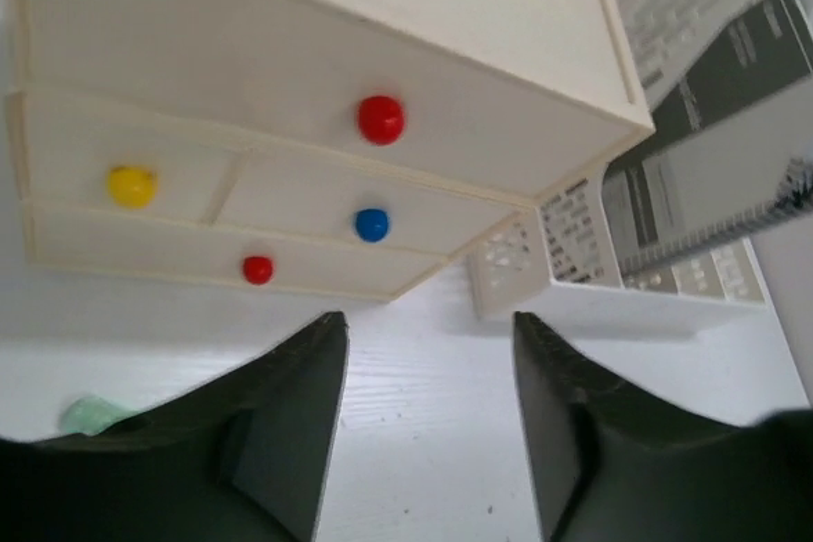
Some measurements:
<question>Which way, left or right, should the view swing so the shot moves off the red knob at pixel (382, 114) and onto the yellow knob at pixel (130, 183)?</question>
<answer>Left</answer>
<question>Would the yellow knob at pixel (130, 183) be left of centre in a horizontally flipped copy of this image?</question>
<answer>No</answer>
